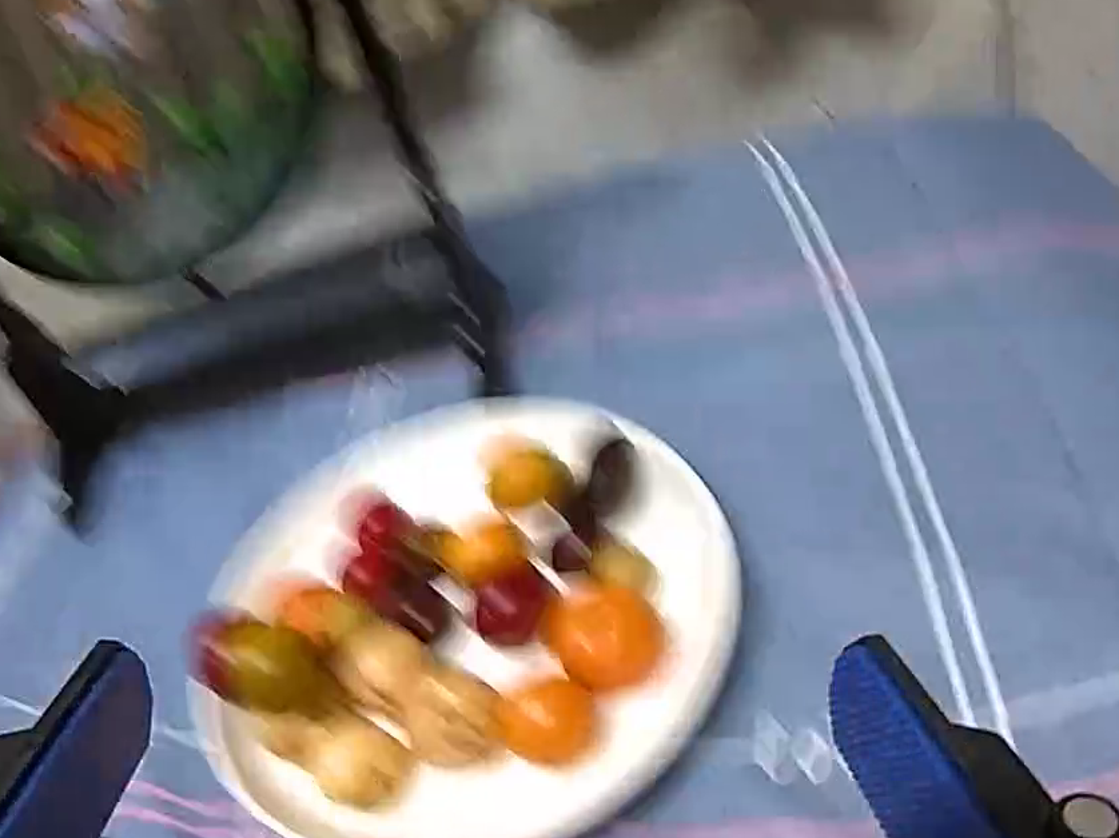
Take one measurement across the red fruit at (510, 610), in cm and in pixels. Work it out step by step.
Real span: about 3.7 cm
Edges: (476, 628), (552, 589)
Span in the image = sqrt((552 - 476)^2 + (628 - 589)^2) = 85 px
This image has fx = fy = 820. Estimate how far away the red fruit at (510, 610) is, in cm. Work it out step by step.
Depth = focal length * real span / span in the image = 820 * 3.7 / 85 = 35.7 cm
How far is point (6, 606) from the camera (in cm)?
50.0
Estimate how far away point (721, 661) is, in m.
0.320
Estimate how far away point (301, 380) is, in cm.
59.2
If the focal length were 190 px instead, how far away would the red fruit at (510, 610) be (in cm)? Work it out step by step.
Depth = focal length * real span / span in the image = 190 * 3.7 / 85 = 8.3 cm
